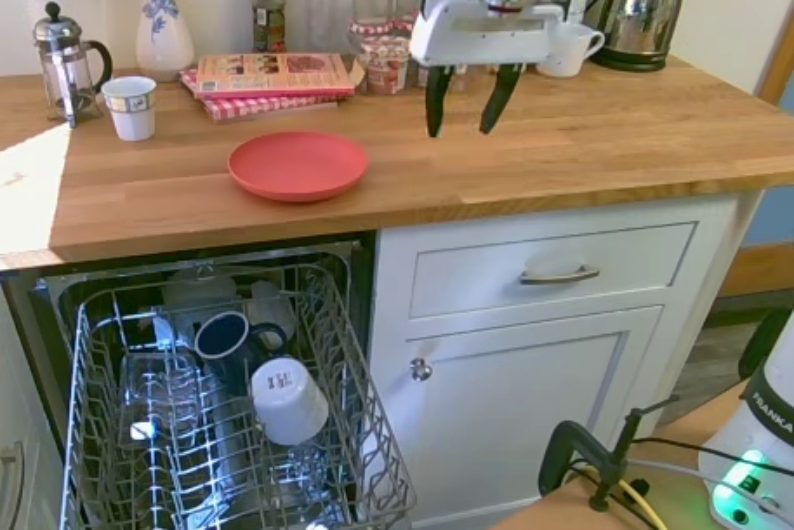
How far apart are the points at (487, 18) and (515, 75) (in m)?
0.10
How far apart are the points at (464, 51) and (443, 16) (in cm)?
5.7
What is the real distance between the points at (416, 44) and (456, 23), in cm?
4.9
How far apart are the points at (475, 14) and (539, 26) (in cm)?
10.4
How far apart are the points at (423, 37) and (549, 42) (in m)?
0.18
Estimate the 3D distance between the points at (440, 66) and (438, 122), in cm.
7.3
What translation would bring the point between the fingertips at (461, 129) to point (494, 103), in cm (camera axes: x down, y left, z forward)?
-3.2, -4.1, -0.8
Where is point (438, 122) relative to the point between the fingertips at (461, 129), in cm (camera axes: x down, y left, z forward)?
0.1, 3.7, -3.8
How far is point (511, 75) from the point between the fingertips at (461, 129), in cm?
8.8
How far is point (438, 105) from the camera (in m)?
0.85
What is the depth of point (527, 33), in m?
0.83
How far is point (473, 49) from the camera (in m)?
0.81
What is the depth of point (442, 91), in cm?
83.8
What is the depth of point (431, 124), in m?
0.88
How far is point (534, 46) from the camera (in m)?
0.84
